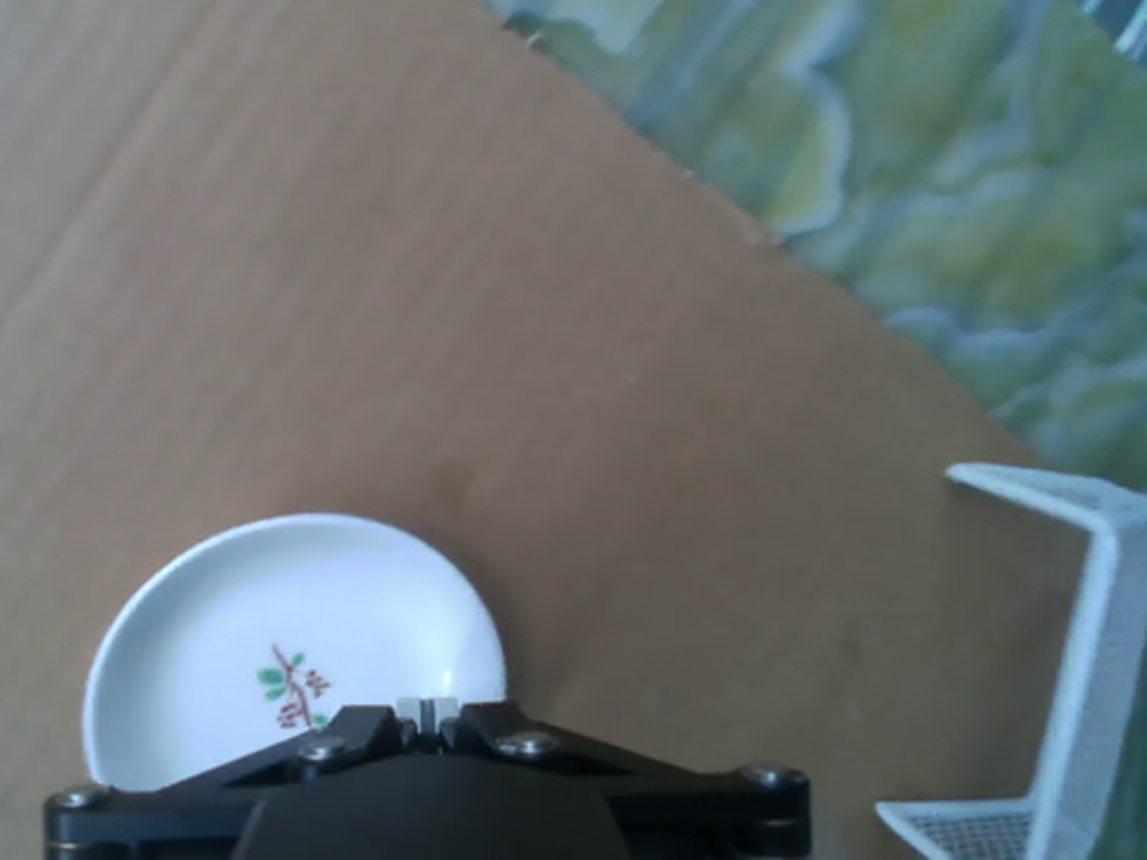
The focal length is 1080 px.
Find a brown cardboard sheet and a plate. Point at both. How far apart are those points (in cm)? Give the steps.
Brown cardboard sheet: pixel (307, 273), depth: about 26.0 cm
Plate: pixel (311, 617), depth: about 24.9 cm
Offset in the image plane: about 8.1 cm
Depth offset = 26.0 - 24.9 = 1.1 cm
Total distance = sqrt(offset in the image plane^2 + depth offset^2) = sqrt(8.1^2 + 1.1^2) = 8.2 cm
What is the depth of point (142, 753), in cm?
23.8
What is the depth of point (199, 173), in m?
0.249
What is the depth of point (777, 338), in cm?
29.6
